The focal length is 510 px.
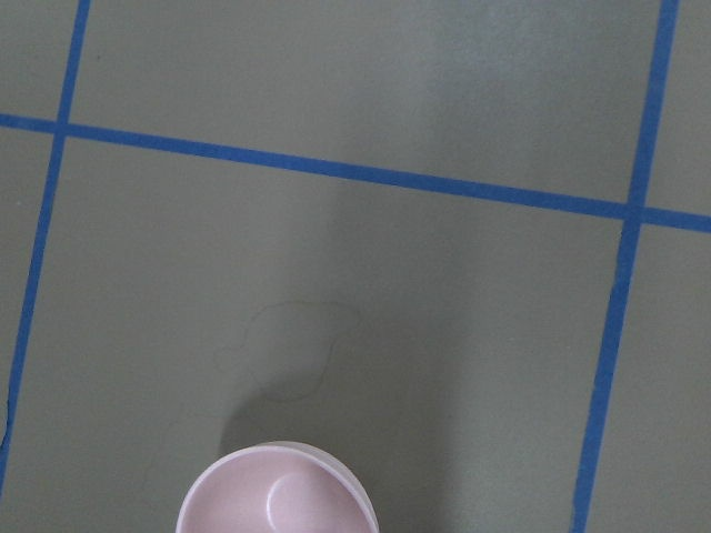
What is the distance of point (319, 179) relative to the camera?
346mm

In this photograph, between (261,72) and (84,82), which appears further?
(84,82)

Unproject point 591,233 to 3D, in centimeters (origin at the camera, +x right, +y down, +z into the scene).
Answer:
(14.5, -1.9, 31.4)

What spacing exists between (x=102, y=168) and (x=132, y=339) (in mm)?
127

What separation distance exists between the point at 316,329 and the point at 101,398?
0.168m

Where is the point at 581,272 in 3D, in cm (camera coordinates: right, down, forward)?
(13.9, 0.5, 31.5)

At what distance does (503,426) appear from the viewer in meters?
0.321

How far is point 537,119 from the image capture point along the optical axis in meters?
0.321

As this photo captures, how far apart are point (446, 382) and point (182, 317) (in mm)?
187

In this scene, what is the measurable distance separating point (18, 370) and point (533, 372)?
1.215ft

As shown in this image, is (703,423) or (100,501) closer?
(703,423)

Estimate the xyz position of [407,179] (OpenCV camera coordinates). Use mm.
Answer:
(34, -56, 336)

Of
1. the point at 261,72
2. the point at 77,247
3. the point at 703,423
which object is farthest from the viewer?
the point at 77,247

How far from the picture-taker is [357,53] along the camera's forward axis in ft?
1.126

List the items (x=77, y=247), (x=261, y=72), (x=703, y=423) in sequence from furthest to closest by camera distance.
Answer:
(x=77, y=247) → (x=261, y=72) → (x=703, y=423)

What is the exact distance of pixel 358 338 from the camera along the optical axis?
1.113 ft

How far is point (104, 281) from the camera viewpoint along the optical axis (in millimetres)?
373

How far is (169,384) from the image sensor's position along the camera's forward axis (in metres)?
0.362

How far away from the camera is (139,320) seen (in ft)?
1.206

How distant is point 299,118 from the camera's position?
1.147 feet

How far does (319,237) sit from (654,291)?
0.210 metres

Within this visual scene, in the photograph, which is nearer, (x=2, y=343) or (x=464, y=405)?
(x=464, y=405)

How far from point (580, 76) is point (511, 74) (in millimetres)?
41
